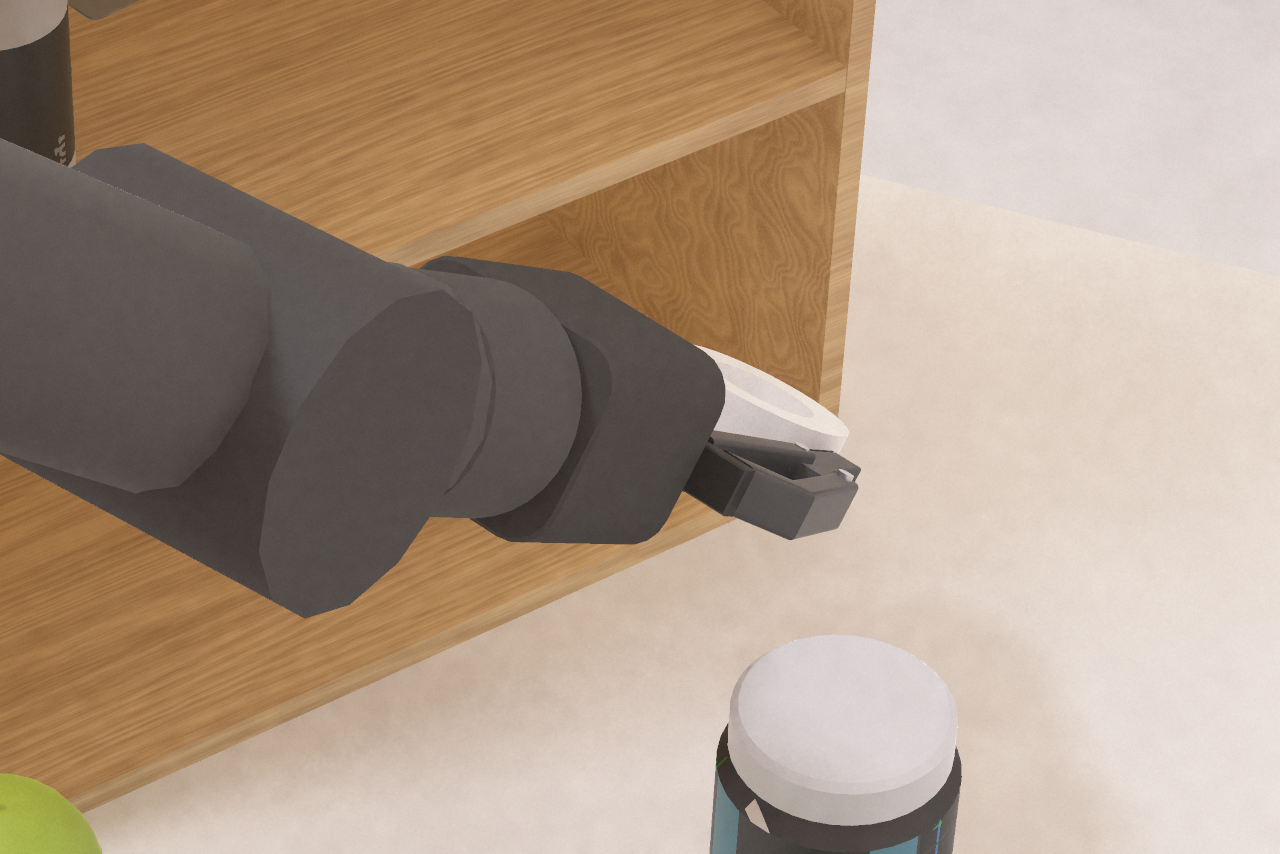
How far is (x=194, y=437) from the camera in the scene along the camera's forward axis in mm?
945

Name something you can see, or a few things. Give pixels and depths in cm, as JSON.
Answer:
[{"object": "jar", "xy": [837, 754], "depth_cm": 112.0}]

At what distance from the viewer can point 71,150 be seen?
1229mm

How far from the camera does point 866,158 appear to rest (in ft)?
9.732

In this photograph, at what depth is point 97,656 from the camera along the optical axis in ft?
4.345

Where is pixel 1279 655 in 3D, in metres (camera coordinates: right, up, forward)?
(0.193, -0.069, 1.358)

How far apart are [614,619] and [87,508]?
0.166 metres

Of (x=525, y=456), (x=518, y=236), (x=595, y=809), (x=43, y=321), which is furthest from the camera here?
(x=518, y=236)

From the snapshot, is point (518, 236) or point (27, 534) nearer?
point (27, 534)

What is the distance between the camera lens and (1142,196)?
9.668ft

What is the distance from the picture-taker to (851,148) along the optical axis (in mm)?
1325

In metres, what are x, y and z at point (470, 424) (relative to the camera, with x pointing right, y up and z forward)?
(-0.038, 0.001, 1.015)

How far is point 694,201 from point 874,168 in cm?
156.3

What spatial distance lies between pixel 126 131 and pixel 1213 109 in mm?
1840

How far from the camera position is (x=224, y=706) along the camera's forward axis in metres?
1.310

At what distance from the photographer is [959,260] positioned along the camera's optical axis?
149.9 centimetres

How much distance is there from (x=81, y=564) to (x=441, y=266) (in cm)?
28.1

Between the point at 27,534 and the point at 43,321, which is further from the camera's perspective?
the point at 27,534
